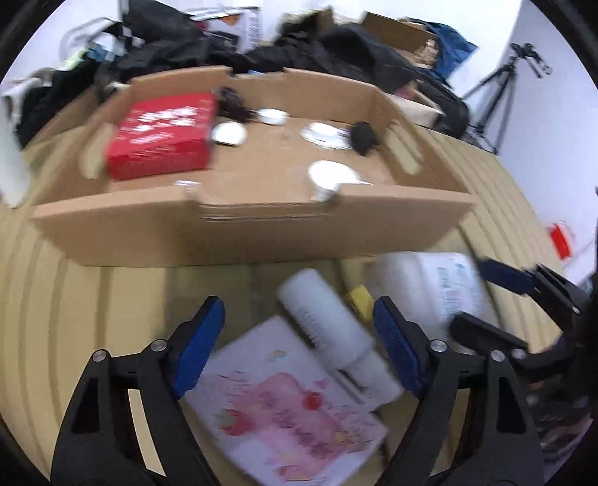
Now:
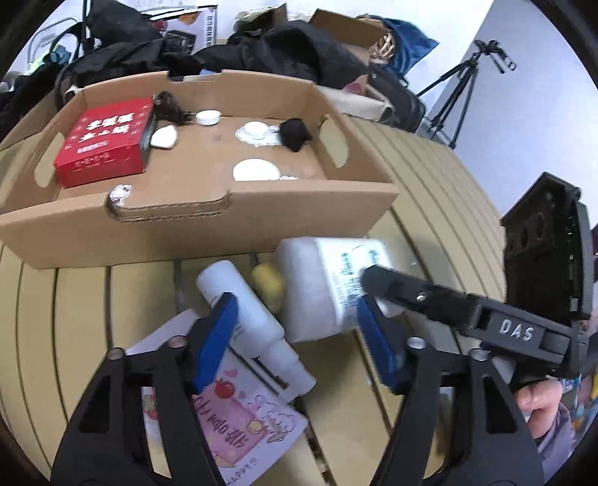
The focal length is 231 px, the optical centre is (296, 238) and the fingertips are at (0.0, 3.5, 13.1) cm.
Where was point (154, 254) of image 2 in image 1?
[227, 257]
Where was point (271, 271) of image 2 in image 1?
[365, 283]
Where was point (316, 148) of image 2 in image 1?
[384, 154]
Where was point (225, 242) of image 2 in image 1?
[310, 248]
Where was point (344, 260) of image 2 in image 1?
[439, 273]
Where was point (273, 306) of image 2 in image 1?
[365, 317]
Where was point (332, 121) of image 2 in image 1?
[401, 127]
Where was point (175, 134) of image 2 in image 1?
[243, 130]
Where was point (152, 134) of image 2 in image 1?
[213, 130]
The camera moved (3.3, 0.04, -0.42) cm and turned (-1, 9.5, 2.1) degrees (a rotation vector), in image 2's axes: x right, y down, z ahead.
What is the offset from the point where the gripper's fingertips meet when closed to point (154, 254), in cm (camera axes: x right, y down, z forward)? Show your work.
Match in image 1: (227, 257)
Lens distortion: too large to triangulate
Depth by eye ≈ 13.6 cm
Right of the camera ≈ -9.7 cm
Down from the camera ≈ 1.1 cm
From the fingertips = (right, down, depth) − fingertips = (-9.7, 1.1, 13.6) − (0.0, 3.5, 13.1) = (-9.7, -2.4, 0.5) cm
Between the fingers? no
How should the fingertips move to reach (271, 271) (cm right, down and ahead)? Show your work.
Match in image 1: (365, 283)
Lens distortion: small
Without the rotation = (365, 283) rotated by (1, -9.5, -2.1) degrees = (326, 276)
Shift in x = 326 − 271 = 55 px
Pixels from centre = 326 − 296 = 30 px
Depth = (focal length × move right − pixels from centre × move ahead) ÷ shift = (231 × 3.3 − 30 × (-0.42)) ÷ 55 = (762.3 − (-12.6)) ÷ 55 = 774.9 ÷ 55 = 14.1 cm
Right of the camera = (x − centre x) × depth ÷ focal length = (271 − 296) × 14.1 ÷ 231 = -1.5 cm
Down from the camera = (y − centre y) × depth ÷ focal length = (271 − 238) × 14.1 ÷ 231 = 2.0 cm
From the fingertips = (right, down, depth) − fingertips = (-1.5, 2.0, 14.1) − (0.0, 3.5, 13.1) = (-1.5, -1.5, 1.0) cm
Between the fingers? maybe
